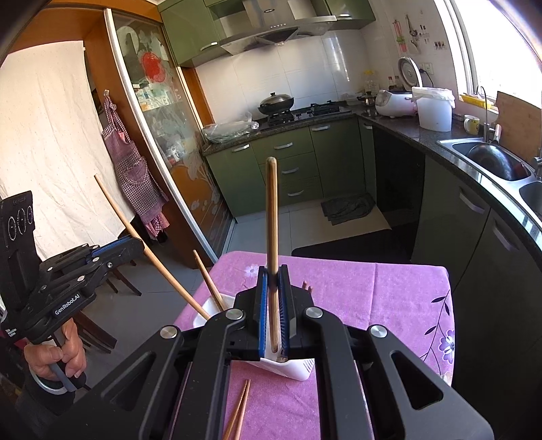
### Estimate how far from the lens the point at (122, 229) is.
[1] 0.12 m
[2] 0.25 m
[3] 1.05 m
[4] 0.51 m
[3] 1.05 m

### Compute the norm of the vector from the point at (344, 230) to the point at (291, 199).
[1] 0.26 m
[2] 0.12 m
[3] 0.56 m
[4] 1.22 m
[3] 0.56 m

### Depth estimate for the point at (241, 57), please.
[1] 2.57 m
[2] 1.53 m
[2] 1.53 m

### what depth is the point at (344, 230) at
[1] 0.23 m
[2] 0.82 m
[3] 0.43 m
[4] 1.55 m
[4] 1.55 m

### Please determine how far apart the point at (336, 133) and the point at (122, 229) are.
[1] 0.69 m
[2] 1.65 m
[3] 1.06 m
[2] 1.65 m

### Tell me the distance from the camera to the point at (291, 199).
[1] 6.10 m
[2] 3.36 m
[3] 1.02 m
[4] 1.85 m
[4] 1.85 m

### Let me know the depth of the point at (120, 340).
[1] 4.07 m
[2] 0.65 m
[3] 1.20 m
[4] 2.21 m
[3] 1.20 m

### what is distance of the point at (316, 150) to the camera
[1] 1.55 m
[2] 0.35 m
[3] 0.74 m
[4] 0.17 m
[1] 1.55 m

